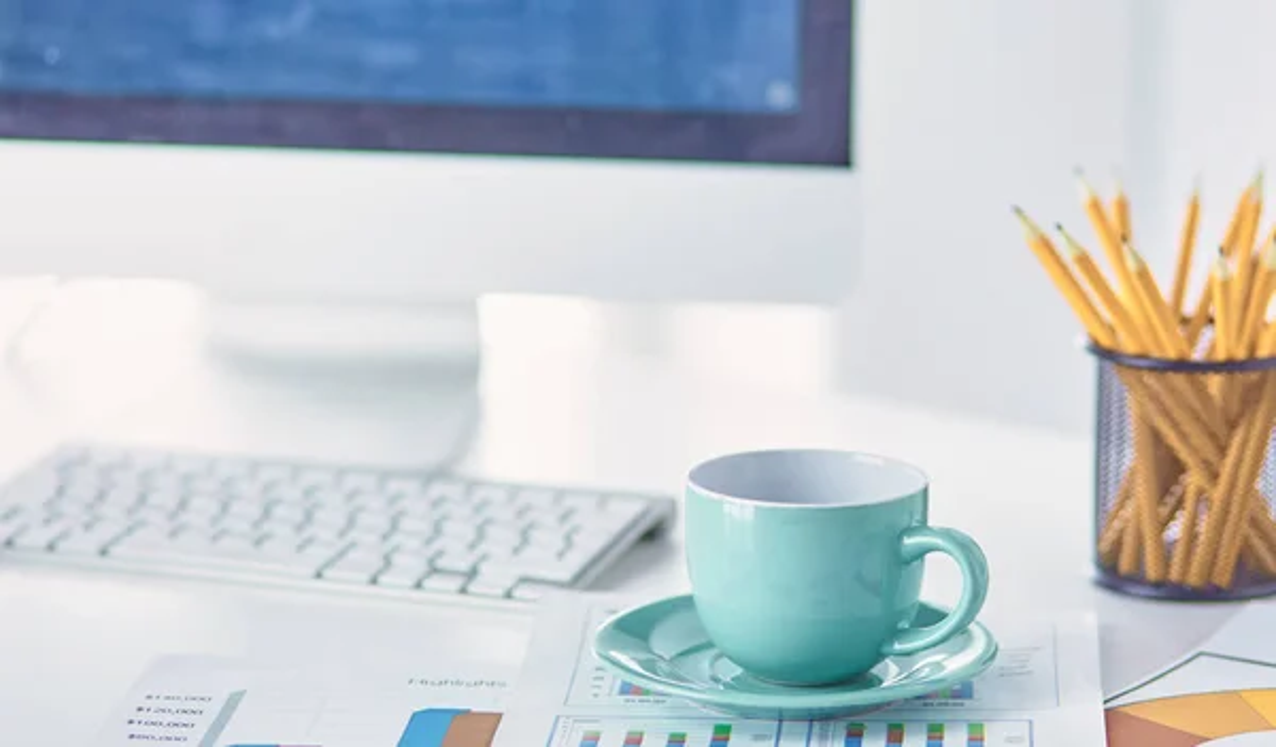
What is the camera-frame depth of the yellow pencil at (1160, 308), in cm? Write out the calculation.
Edge pixels: (1122, 245), (1186, 359)
True size across the line of sight ≈ 5.3 cm
Size in pixels = √((1186 - 1122)² + (359 - 245)²) = 131 px
Focal length ≈ 2960 px
Distance from the camera = focal length · true size / size in pixels = 2960 · 5.3 / 131 = 119.8 cm
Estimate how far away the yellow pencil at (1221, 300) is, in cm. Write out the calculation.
Edge pixels: (1220, 253), (1224, 360)
True size across the line of sight ≈ 4.3 cm
Size in pixels = √((1224 - 1220)² + (360 - 253)²) = 107 px
Distance from the camera = focal length · true size / size in pixels = 2960 · 4.3 / 107 = 119.0 cm
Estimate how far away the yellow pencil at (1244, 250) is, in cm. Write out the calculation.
Edge pixels: (1254, 177), (1235, 311)
True size across the line of sight ≈ 5.4 cm
Size in pixels = √((1254 - 1235)² + (311 - 177)²) = 135 px
Distance from the camera = focal length · true size / size in pixels = 2960 · 5.4 / 135 = 118.4 cm
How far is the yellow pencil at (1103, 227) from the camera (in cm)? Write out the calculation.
Edge pixels: (1080, 171), (1134, 293)
True size across the line of sight ≈ 5.4 cm
Size in pixels = √((1134 - 1080)² + (293 - 171)²) = 133 px
Distance from the camera = focal length · true size / size in pixels = 2960 · 5.4 / 133 = 120.2 cm
